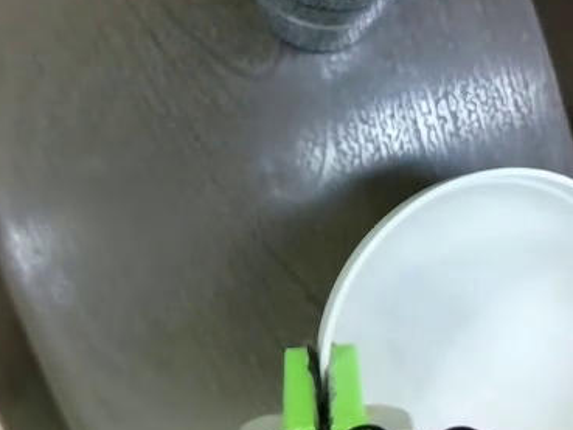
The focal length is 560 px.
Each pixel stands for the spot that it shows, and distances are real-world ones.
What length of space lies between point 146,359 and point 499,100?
181 mm

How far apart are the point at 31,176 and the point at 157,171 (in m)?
0.055

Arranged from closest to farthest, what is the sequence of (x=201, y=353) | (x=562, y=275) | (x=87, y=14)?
(x=562, y=275), (x=87, y=14), (x=201, y=353)

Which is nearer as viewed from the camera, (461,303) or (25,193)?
(461,303)

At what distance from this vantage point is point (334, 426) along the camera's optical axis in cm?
10.7

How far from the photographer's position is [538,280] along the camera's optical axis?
15.4 centimetres

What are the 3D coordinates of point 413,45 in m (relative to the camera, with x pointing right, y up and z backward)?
(0.049, 0.065, -0.207)

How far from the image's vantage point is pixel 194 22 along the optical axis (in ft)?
0.676

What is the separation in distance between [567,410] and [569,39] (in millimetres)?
140

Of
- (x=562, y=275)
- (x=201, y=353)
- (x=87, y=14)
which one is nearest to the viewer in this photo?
(x=562, y=275)

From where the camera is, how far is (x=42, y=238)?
0.222 metres

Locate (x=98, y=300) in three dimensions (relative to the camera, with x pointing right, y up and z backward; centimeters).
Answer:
(-7.9, -3.7, -22.6)

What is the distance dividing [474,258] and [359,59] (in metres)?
0.094

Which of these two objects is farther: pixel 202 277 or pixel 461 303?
pixel 202 277

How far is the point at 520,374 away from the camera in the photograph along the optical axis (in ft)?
0.528

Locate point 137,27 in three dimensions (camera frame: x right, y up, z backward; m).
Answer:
(-0.059, 0.073, -0.206)

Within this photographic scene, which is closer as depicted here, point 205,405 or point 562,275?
point 562,275

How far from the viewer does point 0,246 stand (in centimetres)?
22.3

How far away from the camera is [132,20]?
206 millimetres

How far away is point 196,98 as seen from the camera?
211 millimetres

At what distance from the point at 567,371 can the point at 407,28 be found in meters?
0.138

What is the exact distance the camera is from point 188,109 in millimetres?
212

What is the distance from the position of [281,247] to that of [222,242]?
0.076 feet
